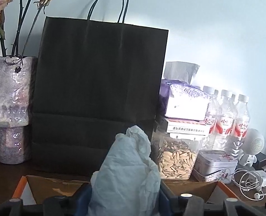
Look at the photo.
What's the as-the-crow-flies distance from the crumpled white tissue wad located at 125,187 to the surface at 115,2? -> Approximately 0.473 metres
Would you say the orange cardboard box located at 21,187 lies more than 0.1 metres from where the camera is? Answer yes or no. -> Yes
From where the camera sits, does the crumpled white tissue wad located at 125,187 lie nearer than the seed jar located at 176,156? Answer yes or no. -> Yes
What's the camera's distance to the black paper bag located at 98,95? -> Approximately 0.413 metres
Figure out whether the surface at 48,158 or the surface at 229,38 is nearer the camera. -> The surface at 48,158
